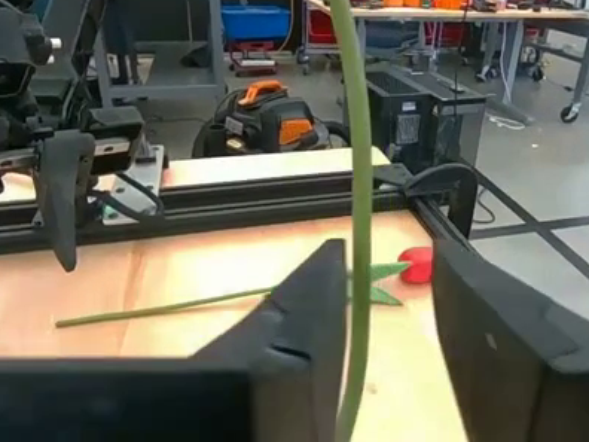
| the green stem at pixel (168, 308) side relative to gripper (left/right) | Left. |
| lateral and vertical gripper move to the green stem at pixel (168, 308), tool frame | Left: 15 centimetres, down: 18 centimetres. |
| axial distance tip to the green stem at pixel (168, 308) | 23 centimetres. |
